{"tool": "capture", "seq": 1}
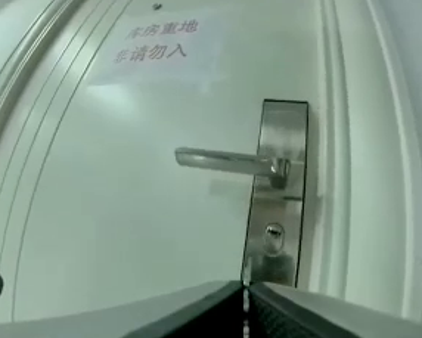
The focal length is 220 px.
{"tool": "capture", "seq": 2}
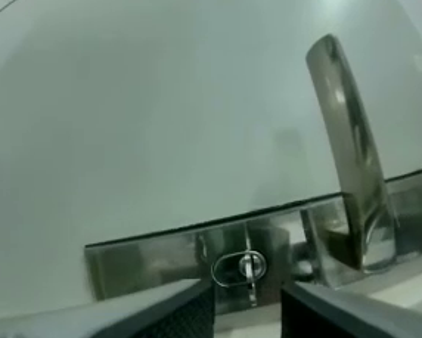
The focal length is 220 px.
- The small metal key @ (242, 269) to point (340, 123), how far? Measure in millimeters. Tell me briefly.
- About 113 millimetres apart.
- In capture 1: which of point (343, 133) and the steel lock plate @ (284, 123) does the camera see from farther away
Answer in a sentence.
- It's the steel lock plate @ (284, 123).
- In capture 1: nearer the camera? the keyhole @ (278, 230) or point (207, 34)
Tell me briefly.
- Going with the keyhole @ (278, 230).
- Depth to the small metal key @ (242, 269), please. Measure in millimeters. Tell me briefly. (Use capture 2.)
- 145 millimetres, roughly.
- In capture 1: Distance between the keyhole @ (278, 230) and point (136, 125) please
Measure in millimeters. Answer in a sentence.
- The distance is about 290 millimetres.
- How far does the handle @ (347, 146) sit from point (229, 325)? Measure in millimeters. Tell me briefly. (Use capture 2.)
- Approximately 141 millimetres.
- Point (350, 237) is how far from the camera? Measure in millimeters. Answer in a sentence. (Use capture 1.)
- The camera is 207 millimetres from point (350, 237).
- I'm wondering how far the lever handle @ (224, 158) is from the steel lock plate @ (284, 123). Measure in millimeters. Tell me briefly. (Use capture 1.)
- Approximately 119 millimetres.
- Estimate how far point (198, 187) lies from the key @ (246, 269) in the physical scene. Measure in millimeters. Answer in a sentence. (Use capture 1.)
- I get 128 millimetres.
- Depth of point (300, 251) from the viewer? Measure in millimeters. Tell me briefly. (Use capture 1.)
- Looks like 242 millimetres.
